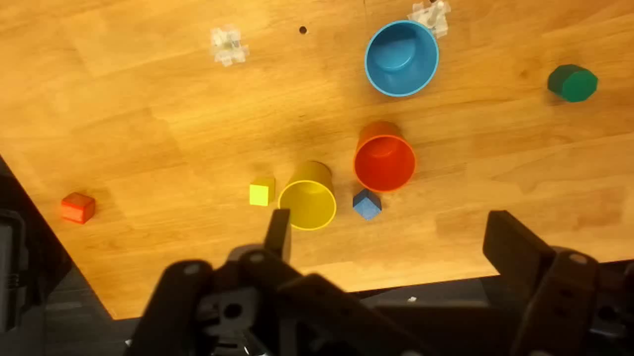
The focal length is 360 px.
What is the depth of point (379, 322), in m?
0.08
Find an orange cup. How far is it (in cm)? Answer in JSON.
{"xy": [385, 163], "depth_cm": 50.6}
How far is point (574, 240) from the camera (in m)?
0.57
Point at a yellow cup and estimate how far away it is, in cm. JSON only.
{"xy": [309, 205], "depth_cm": 53.4}
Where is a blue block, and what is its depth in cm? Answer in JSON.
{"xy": [367, 204], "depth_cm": 53.4}
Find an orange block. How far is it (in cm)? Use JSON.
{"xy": [78, 207], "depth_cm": 57.9}
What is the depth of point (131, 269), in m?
0.67
